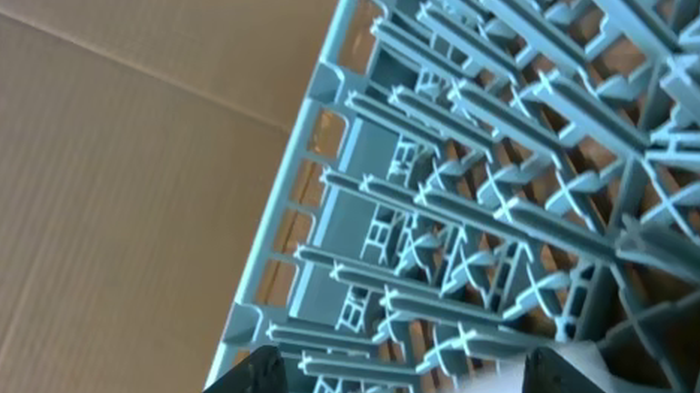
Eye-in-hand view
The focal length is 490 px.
[request] Range to the spot at pixel (602,344)? Answer in cm.
[reply] Roughly 21.3 cm
[request] What's the depth to the spot at pixel (33,269)? Answer in cm.
[reply] Roughly 45.8 cm
[request] What is the true 3D distance from the spot at pixel (506,229) to the spot at pixel (103,69)? Answer in cm.
[reply] Roughly 39.3 cm
[request] Less than 50 cm from the camera: is that where the spot at pixel (407,162) is? True or false?
[reply] True
[request] If I'm looking through this camera, how far away is the spot at pixel (103,69)? Answer in cm.
[reply] Roughly 46.3 cm
[request] Need depth of the spot at pixel (506,229) from the camera. Answer in cm.
[reply] Roughly 25.5 cm
[request] how far is it the spot at pixel (602,344) to the spot at pixel (407,162)
Answer in cm.
[reply] Roughly 20.9 cm
